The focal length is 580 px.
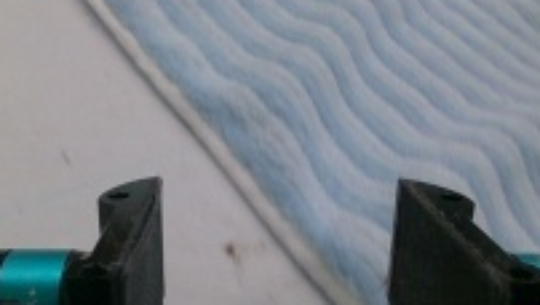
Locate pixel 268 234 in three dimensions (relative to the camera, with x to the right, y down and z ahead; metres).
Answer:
(-0.001, 0.024, 0.172)

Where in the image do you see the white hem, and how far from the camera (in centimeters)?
[284,244], 17.1 centimeters

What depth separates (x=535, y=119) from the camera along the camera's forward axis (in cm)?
26.0

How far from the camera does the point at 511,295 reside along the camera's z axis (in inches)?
2.90

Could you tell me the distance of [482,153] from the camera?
23.0 cm

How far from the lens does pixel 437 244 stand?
0.09 m

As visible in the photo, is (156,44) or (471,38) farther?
(471,38)

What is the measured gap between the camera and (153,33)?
22.7 centimetres

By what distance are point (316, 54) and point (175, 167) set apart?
95mm

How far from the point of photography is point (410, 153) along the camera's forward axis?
0.22 meters

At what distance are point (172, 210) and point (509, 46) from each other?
0.684ft

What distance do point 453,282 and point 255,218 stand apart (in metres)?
0.09

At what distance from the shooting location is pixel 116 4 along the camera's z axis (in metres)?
0.23

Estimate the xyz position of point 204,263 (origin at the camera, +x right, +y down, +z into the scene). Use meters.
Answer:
(-0.018, 0.031, 0.158)

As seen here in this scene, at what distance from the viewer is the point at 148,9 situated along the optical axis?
0.781 ft

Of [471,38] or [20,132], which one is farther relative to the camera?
[471,38]

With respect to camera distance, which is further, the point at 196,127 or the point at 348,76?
the point at 348,76

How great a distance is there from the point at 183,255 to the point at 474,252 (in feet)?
0.31
